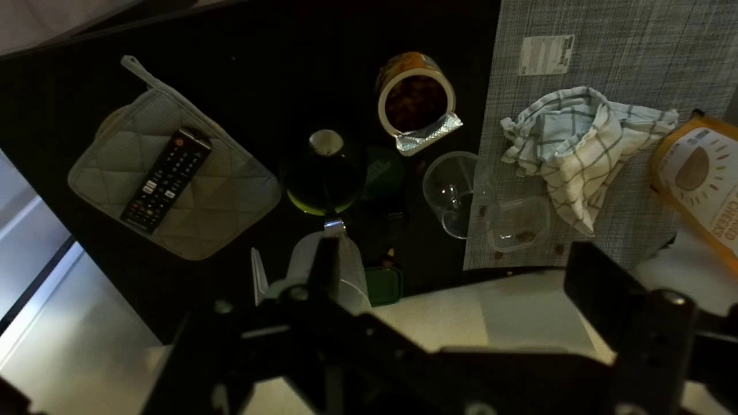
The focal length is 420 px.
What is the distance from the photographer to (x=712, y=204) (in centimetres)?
50.6

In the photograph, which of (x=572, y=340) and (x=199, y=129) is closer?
(x=199, y=129)

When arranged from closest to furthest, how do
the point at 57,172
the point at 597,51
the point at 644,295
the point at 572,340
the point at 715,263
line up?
the point at 644,295, the point at 597,51, the point at 57,172, the point at 572,340, the point at 715,263

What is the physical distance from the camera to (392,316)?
27.40 inches

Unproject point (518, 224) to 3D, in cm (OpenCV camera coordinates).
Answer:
(21.7, 2.3, 62.9)

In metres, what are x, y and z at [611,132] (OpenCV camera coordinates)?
(0.276, -0.088, 0.489)

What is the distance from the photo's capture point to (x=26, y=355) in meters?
0.786

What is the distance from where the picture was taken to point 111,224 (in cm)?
59.3

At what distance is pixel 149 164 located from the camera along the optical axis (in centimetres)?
52.4

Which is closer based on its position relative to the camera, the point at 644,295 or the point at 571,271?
the point at 644,295

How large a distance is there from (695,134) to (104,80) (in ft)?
2.332

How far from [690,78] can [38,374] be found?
110.2 centimetres

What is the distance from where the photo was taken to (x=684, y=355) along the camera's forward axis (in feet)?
0.285

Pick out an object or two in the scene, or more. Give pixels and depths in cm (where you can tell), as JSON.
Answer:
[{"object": "table", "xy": [259, 68], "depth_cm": 48.1}, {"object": "fork", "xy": [334, 226], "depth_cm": 47.1}, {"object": "black cup", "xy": [311, 176], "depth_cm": 45.2}, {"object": "can", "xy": [396, 68], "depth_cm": 45.2}, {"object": "clear jar", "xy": [353, 276]}]

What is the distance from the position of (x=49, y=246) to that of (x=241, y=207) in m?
0.870

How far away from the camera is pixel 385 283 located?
669 millimetres

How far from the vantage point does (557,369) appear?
0.091m

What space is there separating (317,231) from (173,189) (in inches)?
7.89
